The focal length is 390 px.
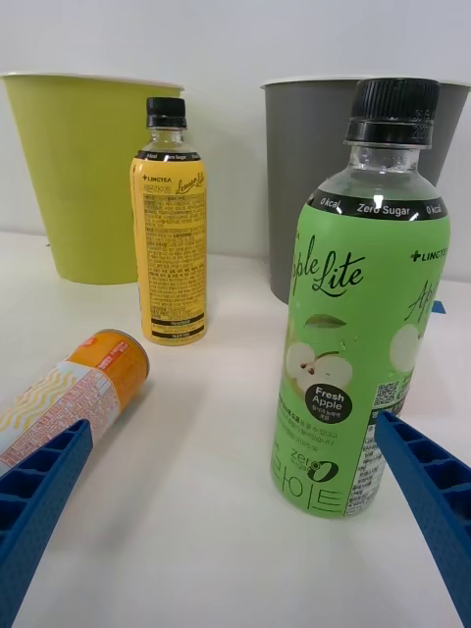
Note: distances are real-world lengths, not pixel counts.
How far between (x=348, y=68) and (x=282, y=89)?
0.546ft

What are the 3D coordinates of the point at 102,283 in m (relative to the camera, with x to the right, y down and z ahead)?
(-0.167, -0.040, 0.487)

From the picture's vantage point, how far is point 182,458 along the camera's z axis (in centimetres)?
24.4

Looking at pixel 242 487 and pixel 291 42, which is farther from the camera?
pixel 291 42

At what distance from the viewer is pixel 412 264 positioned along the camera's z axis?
0.142 meters

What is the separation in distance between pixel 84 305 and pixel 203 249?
0.581 ft

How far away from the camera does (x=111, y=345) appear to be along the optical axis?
0.845 ft

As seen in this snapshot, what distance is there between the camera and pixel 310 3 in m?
0.442

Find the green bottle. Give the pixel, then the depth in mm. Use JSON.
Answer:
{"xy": [358, 324], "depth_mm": 153}

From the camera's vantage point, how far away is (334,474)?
0.190m

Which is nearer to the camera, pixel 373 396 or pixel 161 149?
pixel 373 396

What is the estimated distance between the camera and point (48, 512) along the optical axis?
10.5 cm

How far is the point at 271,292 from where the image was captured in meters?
0.488

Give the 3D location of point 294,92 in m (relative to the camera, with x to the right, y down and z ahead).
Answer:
(0.055, -0.201, 0.346)

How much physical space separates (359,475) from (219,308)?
0.911 feet

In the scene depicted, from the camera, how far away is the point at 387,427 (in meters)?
0.140

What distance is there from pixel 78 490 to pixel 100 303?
0.255 m

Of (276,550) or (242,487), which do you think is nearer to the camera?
(276,550)
